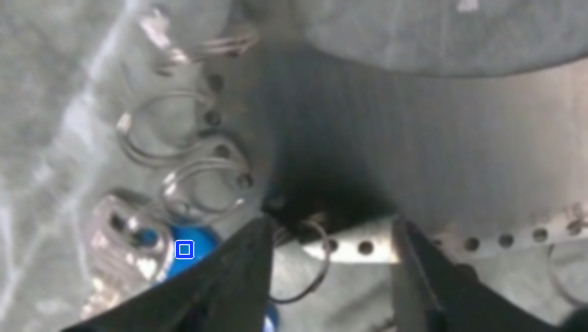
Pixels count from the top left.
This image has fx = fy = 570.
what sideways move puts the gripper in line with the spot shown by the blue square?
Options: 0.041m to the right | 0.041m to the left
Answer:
0.041m to the left
